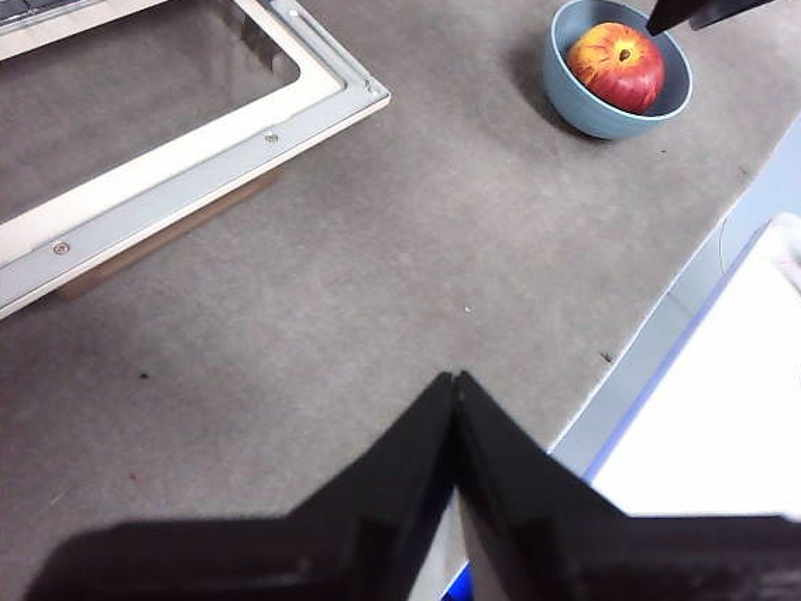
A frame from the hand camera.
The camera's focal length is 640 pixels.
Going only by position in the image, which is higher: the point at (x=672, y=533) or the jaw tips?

the jaw tips

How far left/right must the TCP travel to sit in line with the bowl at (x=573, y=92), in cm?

right by 8.5 cm

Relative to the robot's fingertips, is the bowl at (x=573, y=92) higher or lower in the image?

higher

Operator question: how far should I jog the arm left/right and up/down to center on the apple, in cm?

right by 11.7 cm, up by 4.2 cm

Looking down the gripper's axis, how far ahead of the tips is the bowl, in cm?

36.9 cm

